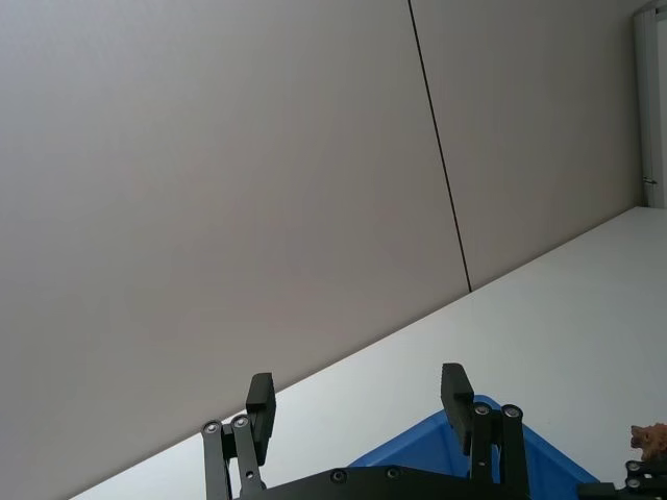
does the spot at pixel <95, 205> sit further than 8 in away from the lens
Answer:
yes
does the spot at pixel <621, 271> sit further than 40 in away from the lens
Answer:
no
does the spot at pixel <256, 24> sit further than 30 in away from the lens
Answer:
no
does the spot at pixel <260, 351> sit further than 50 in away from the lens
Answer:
no
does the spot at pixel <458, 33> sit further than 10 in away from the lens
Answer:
yes
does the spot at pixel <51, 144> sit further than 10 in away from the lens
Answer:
yes
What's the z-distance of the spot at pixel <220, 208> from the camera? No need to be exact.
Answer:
20 in
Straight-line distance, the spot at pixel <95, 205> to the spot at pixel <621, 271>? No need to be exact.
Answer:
29 in
